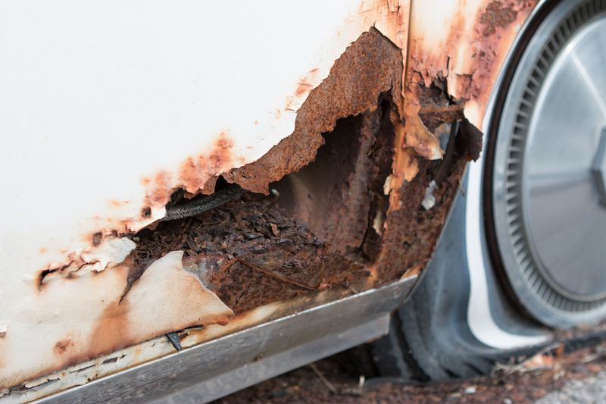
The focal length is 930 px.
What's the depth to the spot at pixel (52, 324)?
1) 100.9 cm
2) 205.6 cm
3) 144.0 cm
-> 1
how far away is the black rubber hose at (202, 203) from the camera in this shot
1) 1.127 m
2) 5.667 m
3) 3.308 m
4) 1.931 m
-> 1
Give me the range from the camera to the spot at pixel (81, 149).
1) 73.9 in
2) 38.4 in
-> 2
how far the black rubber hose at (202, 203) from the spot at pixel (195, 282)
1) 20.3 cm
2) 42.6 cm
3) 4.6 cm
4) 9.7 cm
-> 4
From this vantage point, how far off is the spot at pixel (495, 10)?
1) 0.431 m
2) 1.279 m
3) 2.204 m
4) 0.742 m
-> 2
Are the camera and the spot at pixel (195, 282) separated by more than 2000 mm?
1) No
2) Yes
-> 1
